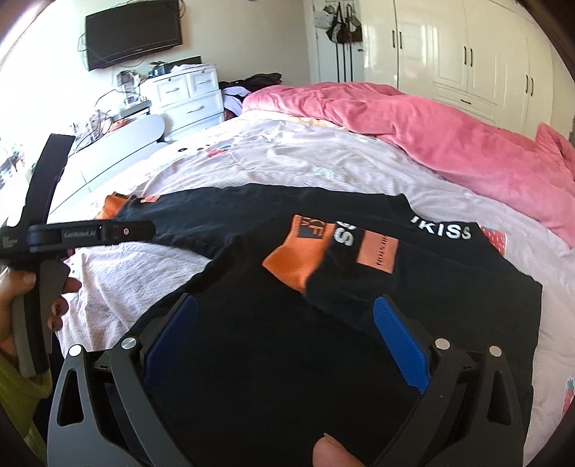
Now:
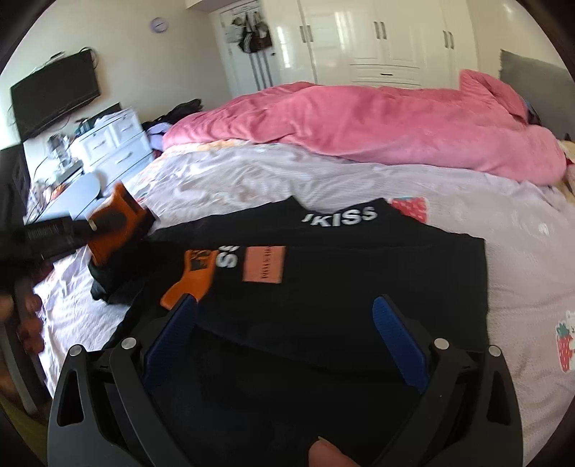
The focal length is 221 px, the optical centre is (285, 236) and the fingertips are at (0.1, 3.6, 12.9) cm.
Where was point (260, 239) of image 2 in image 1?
[370, 225]
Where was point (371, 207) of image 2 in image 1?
[468, 228]
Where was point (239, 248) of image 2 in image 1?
[356, 228]
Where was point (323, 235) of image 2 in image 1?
[427, 240]
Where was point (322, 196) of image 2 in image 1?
[423, 203]
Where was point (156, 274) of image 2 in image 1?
[252, 231]
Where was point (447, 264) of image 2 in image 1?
[516, 296]
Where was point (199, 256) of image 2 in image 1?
[312, 225]
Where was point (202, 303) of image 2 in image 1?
[315, 275]
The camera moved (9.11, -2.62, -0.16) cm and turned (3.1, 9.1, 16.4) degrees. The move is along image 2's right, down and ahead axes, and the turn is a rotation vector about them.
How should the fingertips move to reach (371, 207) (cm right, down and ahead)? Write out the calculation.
Same point in image 1: (468, 228)
Lens distortion: too large to triangulate
Depth: about 26.5 cm
Right of the camera: about 11.0 cm
Down from the camera: about -3.7 cm
From the fingertips = (right, down, depth) - fingertips = (11.0, -3.7, 26.5) - (0.1, 3.6, 12.9) = (10.9, -7.3, 13.6) cm
Between the fingers? no
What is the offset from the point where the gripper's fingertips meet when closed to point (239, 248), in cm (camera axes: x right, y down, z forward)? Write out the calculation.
Same point in image 1: (356, 228)
Lens distortion: small
Without the rotation = (356, 228) rotated by (-3.1, -9.1, -16.4) degrees = (316, 226)
Parallax in x = 316 - 239 = 77 px
Pixels from centre = 316 - 285 = 31 px
Depth = (focal length * move right - pixels from centre * move ahead) / parallax = (221 * 9.11 - 31 * (-0.16)) / 77 = (2013.31 - (-4.96)) / 77 = 2018.27 / 77 = 26.2 cm
Right of the camera: about -5.6 cm
Down from the camera: about 1.5 cm
From the fingertips = (right, down, depth) - fingertips = (-5.6, 1.5, 26.2) - (0.1, 3.6, 12.9) = (-5.7, -2.1, 13.3) cm
Between the fingers? no
